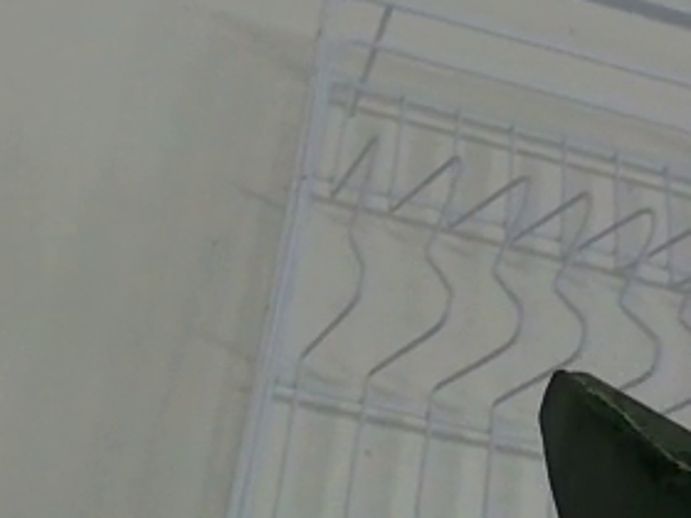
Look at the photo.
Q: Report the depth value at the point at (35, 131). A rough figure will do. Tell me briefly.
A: Roughly 47cm.
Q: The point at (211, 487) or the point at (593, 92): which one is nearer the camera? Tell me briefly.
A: The point at (211, 487), I think.
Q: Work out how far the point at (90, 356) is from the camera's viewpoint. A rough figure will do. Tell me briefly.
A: It's about 42cm away.
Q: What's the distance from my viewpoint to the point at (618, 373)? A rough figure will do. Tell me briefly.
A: About 48cm from the camera.
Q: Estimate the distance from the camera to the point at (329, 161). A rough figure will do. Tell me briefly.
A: Estimated at 50cm.
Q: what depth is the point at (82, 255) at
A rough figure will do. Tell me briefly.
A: Estimated at 44cm.
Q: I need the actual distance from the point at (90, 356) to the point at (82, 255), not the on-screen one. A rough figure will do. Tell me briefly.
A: Straight line: 5cm.
